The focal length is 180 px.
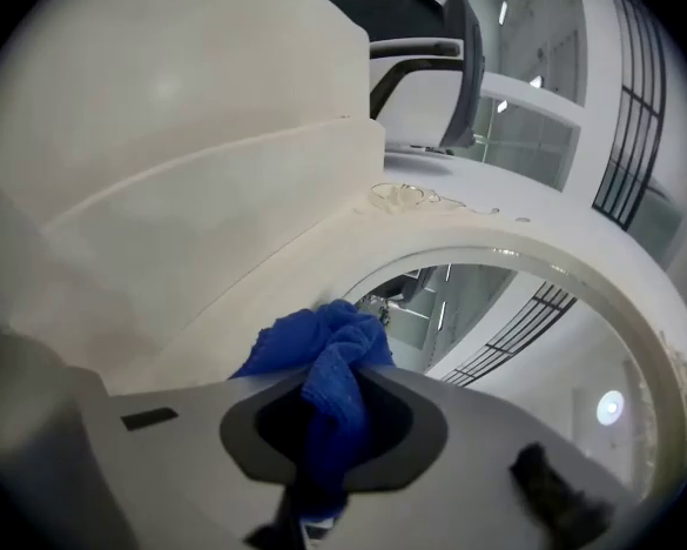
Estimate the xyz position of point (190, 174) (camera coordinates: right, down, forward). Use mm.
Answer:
(-126, -84, 107)

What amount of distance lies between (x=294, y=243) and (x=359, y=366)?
0.174 m

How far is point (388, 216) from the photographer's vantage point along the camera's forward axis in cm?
25.5

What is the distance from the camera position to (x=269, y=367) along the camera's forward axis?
0.292 ft

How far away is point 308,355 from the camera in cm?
9.8

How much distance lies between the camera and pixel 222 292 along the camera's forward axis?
0.535 feet

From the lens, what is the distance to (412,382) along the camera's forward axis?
0.076 metres

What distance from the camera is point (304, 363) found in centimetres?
9.7

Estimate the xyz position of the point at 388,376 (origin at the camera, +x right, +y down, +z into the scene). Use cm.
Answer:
(2.3, 5.1, 8.2)

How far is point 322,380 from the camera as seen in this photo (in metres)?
0.079

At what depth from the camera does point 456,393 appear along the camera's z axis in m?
0.063

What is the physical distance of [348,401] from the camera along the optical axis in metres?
0.076

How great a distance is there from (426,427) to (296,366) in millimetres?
74

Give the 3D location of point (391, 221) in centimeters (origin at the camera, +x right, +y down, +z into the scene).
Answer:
(6.5, -7.2, 23.2)

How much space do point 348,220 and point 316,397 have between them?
23.9cm
